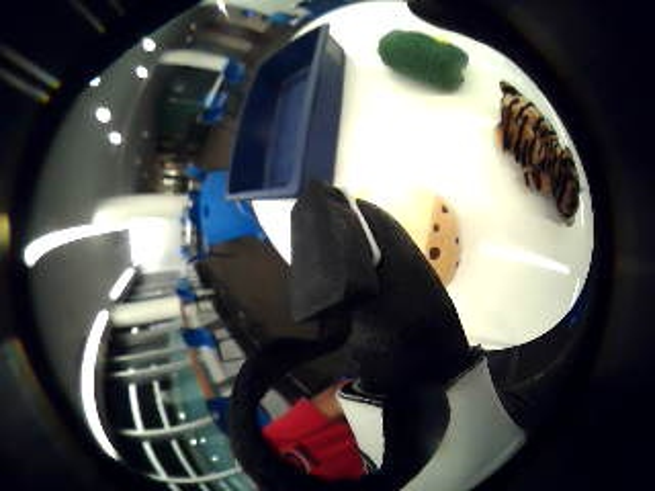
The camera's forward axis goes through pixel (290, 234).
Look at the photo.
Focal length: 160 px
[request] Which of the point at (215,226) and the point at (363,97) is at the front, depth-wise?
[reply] The point at (363,97).
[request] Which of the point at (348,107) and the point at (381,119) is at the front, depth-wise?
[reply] The point at (381,119).
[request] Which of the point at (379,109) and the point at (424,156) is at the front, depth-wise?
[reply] The point at (424,156).
